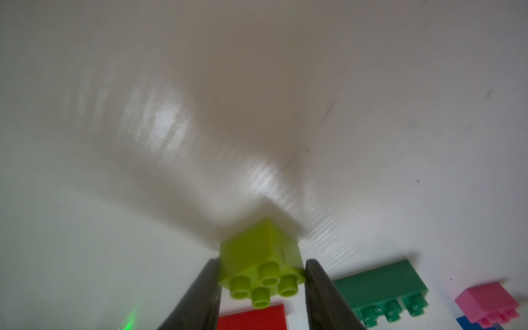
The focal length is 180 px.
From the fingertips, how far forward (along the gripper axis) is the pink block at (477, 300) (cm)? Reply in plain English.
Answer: In the gripper's forward direction, the gap from the tips to the pink block at (477, 300) measures 3.8 cm.
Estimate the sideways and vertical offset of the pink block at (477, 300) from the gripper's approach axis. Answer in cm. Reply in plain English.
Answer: To center the pink block at (477, 300) on the tool axis, the gripper moves 20.3 cm right and 9.9 cm down.
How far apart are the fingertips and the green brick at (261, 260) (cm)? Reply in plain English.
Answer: The distance separating the green brick at (261, 260) from the fingertips is 2.1 cm.
